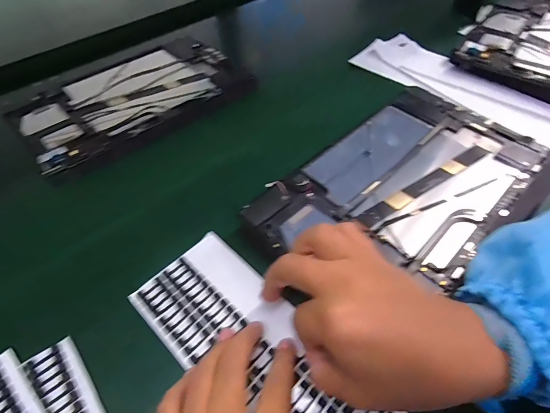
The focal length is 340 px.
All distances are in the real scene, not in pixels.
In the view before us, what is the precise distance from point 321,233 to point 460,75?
1.078 feet

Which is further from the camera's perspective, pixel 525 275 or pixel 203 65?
pixel 203 65

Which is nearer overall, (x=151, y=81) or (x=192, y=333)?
(x=192, y=333)

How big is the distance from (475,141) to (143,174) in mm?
313

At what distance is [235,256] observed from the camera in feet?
0.857

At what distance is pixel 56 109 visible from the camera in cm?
39.5

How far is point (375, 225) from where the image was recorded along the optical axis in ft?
0.792

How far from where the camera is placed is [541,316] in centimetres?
14.1

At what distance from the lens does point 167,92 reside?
40.3 cm

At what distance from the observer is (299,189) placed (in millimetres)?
267

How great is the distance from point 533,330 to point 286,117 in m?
0.295

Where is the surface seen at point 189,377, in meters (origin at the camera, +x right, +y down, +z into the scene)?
(-0.046, 0.094, 0.190)

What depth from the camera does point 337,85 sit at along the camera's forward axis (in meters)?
0.412

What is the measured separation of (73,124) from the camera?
374 mm

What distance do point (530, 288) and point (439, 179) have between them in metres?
0.133

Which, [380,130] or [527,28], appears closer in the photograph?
[380,130]

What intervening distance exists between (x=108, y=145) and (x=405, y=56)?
366mm

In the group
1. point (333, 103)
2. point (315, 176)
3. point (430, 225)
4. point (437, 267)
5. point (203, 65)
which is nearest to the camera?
point (437, 267)

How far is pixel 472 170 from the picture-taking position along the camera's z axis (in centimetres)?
26.8

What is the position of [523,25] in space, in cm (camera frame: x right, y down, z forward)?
(31.7, -23.1, 39.9)

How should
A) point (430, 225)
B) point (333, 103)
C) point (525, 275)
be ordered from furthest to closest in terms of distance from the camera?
point (333, 103), point (430, 225), point (525, 275)

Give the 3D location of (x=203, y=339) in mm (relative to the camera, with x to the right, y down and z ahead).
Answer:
(-46, 88, 227)

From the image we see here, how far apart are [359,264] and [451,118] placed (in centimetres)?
21.3
